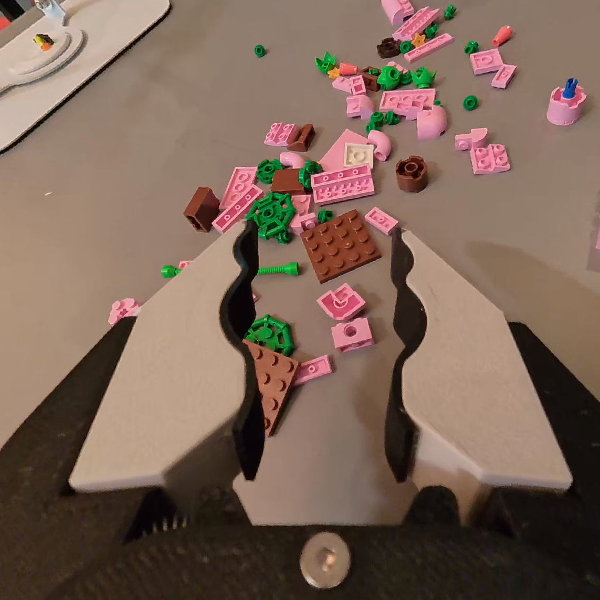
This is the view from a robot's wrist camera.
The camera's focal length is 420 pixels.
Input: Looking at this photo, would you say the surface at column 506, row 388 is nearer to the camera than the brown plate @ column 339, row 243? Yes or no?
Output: yes
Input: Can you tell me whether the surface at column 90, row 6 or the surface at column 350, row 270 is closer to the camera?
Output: surface at column 350, row 270
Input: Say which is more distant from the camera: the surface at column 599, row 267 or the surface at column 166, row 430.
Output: surface at column 599, row 267
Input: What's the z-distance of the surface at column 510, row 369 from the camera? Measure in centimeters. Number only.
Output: 8
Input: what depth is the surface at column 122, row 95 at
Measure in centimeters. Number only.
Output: 34
